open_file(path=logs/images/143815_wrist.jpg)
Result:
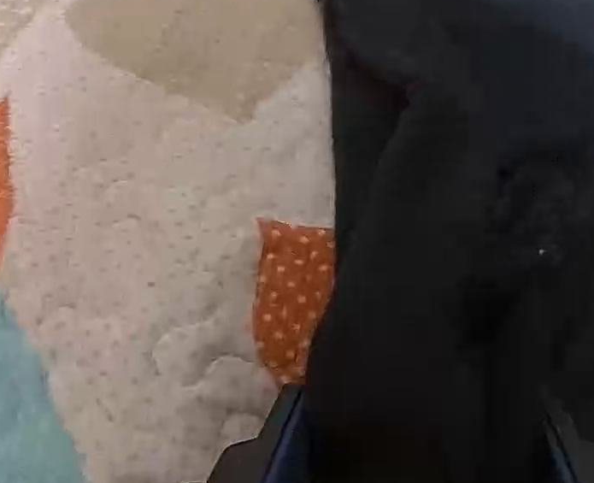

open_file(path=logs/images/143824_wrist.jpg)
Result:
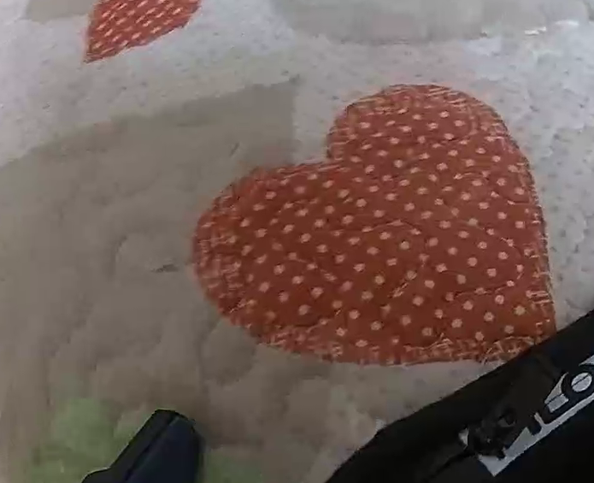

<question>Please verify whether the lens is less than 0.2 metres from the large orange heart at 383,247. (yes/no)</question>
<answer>yes</answer>
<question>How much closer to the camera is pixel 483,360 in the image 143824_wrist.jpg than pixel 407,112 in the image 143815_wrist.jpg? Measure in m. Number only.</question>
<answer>0.055</answer>
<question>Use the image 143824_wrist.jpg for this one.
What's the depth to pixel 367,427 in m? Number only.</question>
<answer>0.107</answer>
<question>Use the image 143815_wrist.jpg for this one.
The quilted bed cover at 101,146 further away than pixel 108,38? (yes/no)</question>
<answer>no</answer>
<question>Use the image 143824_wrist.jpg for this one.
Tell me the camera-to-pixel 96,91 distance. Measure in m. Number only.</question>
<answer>0.169</answer>
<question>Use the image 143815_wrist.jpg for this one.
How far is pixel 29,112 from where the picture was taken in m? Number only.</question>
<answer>0.173</answer>
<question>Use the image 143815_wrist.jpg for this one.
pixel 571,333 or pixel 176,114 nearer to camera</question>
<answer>pixel 571,333</answer>
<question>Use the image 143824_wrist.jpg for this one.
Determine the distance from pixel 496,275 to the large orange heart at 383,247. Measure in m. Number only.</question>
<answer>0.029</answer>
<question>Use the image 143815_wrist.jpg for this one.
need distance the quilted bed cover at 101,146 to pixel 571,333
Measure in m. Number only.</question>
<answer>0.154</answer>
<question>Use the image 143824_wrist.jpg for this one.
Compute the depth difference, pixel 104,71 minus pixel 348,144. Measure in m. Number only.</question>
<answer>0.027</answer>
